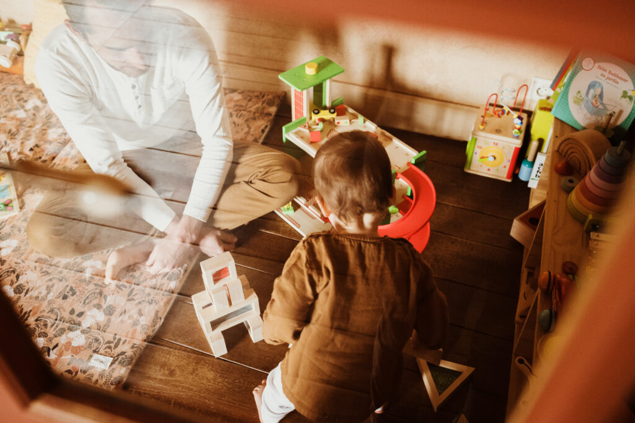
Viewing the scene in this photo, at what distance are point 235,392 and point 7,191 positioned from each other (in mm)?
749

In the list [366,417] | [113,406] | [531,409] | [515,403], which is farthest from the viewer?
[366,417]

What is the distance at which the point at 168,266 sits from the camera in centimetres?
113

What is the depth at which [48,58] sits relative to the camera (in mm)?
762

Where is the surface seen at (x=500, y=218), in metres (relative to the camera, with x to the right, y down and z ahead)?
(0.49, 0.02, 1.19)

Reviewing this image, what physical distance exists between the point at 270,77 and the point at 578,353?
0.62 m

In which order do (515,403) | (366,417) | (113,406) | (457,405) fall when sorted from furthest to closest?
1. (457,405)
2. (366,417)
3. (113,406)
4. (515,403)

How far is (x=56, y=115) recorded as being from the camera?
81 centimetres

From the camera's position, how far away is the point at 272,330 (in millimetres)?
933

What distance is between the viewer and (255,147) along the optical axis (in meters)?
1.04

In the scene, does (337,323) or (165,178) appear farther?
(165,178)

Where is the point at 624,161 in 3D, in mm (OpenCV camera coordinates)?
(410, -66, 596)

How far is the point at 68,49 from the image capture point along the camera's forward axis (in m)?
0.78

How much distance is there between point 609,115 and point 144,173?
39.4 inches

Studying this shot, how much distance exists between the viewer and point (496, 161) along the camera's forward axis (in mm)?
1280

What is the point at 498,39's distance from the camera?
354mm

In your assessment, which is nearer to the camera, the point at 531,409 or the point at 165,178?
the point at 531,409

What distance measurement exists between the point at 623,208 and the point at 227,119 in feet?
2.57

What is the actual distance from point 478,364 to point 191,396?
78 cm

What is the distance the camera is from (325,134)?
134cm

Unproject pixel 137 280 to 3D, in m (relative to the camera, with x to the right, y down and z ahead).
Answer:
(-0.50, 0.19, 1.24)

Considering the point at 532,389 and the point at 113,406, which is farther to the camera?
the point at 113,406

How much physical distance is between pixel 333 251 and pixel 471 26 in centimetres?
52
